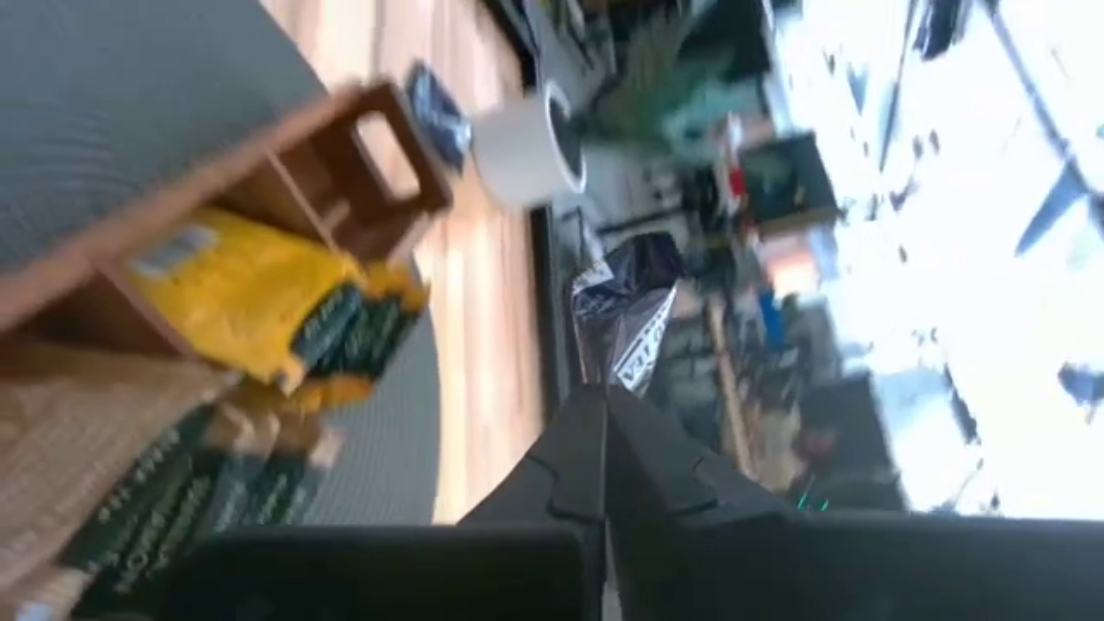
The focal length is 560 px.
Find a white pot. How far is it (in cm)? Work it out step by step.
Pixel: (530, 173)
Endpoints: (511, 101), (545, 203)
Span in the image = √((545 − 511)² + (203 − 101)²) = 108 px
Physical span ≈ 9.1 cm
Distance from the camera = focal length × physical span / span in the image = 560 × 9.1 / 108 = 47.2 cm
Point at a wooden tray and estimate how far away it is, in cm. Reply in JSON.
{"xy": [282, 181], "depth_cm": 20.5}
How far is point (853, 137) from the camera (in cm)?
368.6
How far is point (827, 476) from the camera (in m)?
2.695
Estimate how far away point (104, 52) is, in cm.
20.4
